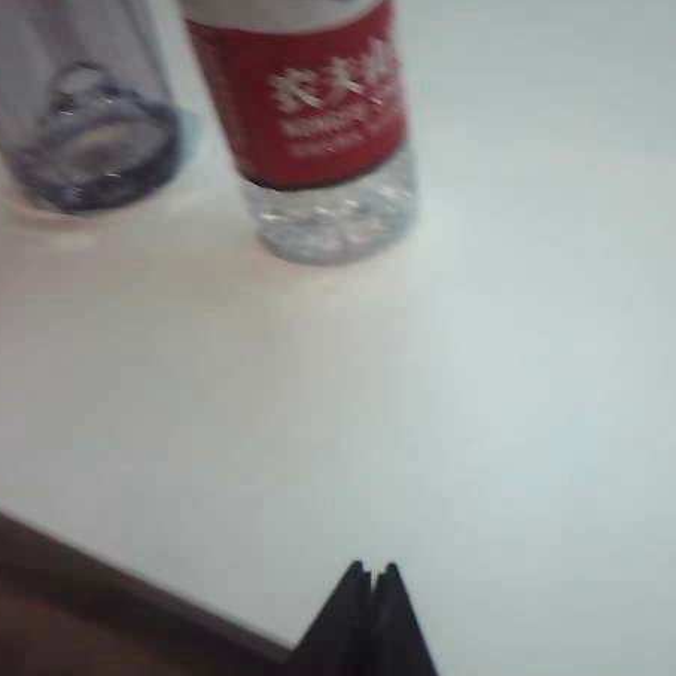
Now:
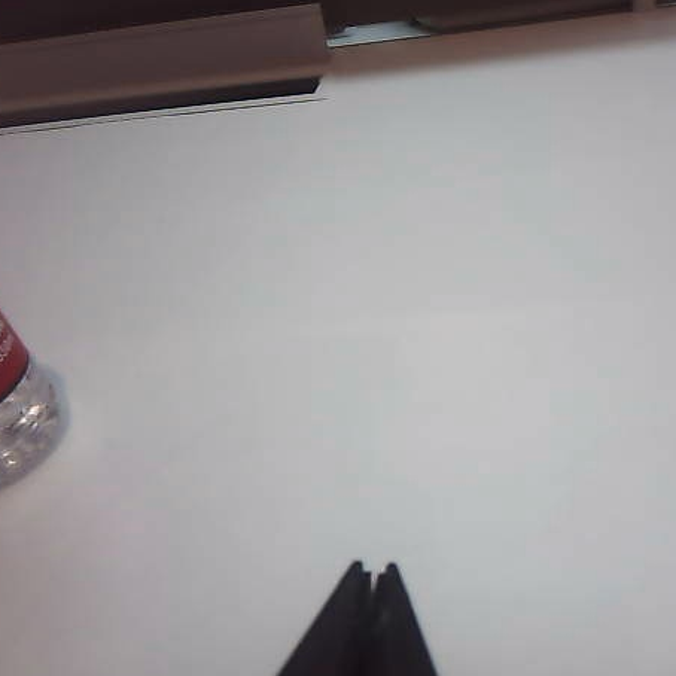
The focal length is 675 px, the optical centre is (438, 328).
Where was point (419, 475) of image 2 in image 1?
out of view
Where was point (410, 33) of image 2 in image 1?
out of view
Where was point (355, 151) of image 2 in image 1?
out of view
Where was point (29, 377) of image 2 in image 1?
[402, 145]
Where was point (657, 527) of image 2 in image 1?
out of view
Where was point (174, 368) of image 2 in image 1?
[537, 179]
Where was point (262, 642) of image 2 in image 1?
[671, 561]
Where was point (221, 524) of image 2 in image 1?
[606, 390]
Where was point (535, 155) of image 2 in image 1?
out of view
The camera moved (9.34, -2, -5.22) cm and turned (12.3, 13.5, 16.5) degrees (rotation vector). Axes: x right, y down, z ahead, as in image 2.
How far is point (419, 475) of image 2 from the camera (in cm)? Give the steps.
Match in image 1: out of view, so can't triangulate
Depth by eye ≈ 26.0 cm
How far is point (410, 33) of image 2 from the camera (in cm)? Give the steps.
Match in image 1: out of view, so can't triangulate
Depth by eye ≈ 73.4 cm
